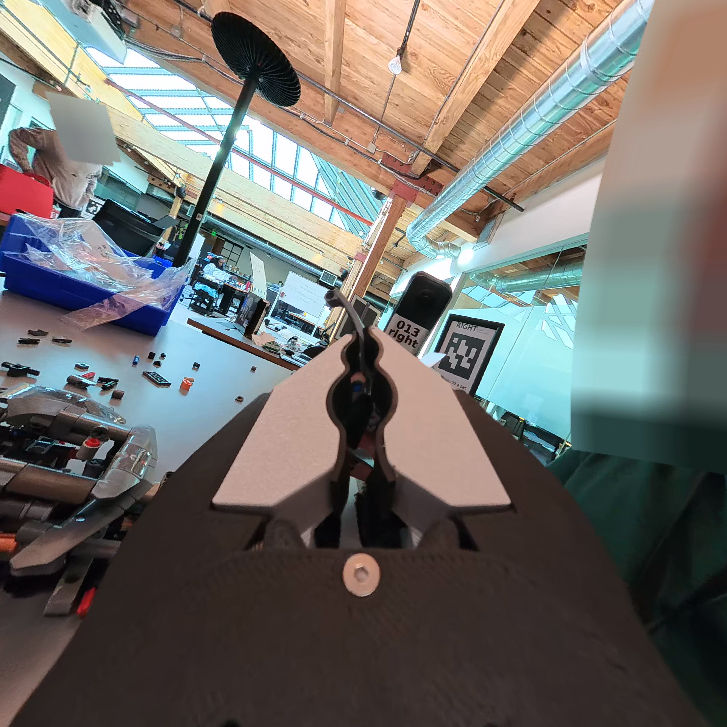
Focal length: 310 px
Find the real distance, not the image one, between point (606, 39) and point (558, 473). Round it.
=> Straight line: 208 centimetres.
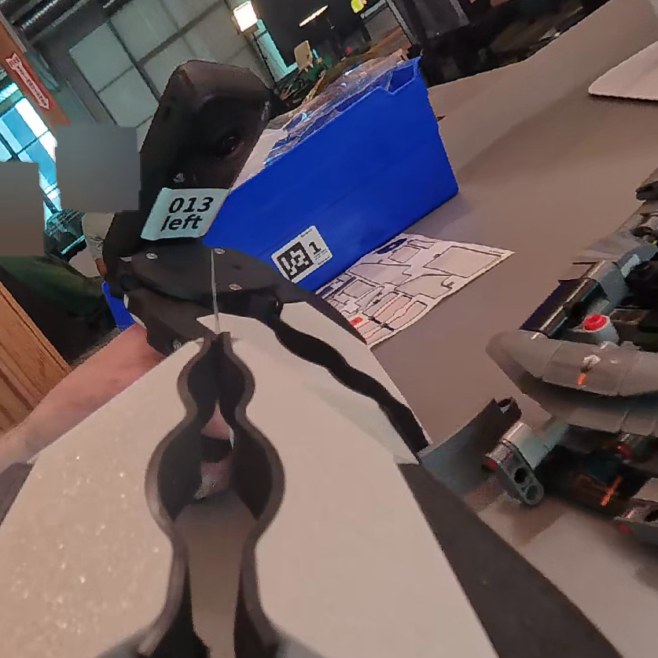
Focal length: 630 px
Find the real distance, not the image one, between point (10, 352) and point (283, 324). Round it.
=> Straight line: 50 centimetres.
